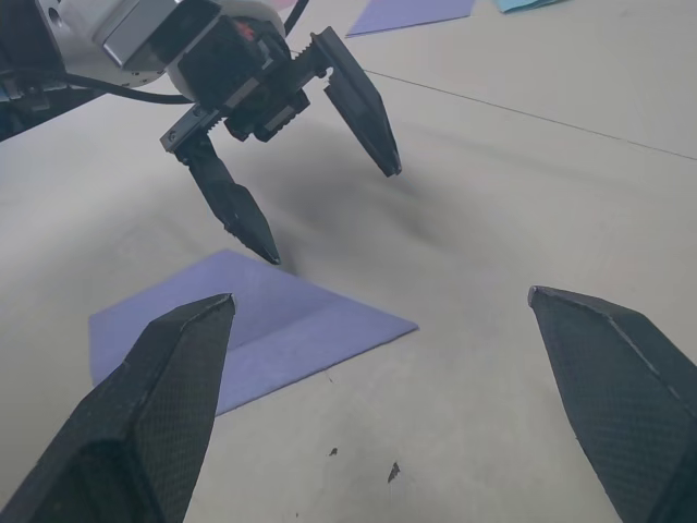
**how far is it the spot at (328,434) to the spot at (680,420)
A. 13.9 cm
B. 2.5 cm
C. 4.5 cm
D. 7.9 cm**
A

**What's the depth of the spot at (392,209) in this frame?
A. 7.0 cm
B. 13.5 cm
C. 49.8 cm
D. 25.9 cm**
D

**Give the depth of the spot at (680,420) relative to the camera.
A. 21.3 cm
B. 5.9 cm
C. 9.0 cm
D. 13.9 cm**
B

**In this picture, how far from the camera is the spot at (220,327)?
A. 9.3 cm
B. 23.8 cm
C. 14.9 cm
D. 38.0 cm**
A

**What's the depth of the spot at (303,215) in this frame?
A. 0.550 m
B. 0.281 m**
B

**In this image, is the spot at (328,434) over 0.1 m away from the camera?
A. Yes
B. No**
A

